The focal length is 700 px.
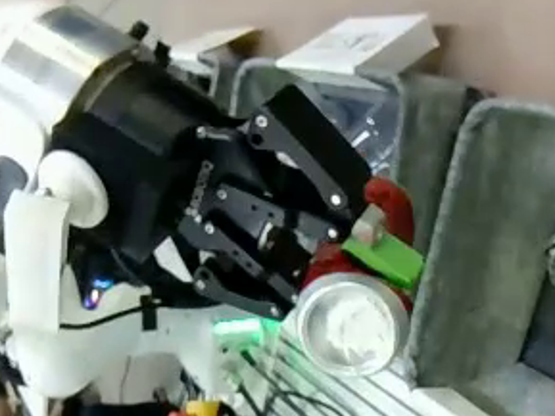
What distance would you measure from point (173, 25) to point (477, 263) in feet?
2.67

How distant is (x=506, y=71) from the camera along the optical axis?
1.871ft

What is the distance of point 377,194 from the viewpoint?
1.074 feet

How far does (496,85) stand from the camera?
22.79 inches

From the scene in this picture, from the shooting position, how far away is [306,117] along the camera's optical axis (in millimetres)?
317

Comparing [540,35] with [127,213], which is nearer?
[127,213]

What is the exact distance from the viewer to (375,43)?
0.61 metres

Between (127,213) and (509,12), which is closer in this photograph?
(127,213)

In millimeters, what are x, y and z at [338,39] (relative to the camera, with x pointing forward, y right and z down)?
(663, 59, -164)

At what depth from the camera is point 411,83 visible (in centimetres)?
54.1

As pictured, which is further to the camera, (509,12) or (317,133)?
(509,12)

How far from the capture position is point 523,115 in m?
0.45

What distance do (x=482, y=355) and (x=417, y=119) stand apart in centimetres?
19.1

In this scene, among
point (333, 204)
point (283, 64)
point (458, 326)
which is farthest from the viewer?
point (283, 64)

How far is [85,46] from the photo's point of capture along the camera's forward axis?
34.9 cm

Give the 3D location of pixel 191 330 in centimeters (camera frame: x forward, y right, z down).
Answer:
(107.2, -13.4, 19.0)

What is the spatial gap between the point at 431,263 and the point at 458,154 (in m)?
0.08

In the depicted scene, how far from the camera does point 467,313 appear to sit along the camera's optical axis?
52.2 centimetres

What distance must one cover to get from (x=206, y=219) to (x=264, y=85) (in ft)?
1.42

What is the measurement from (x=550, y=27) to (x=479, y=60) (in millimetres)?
80

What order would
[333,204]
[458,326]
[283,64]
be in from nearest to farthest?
[333,204] → [458,326] → [283,64]

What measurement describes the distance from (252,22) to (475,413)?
64.4 centimetres

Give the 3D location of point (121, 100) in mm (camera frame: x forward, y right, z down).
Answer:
(334, -75, -53)
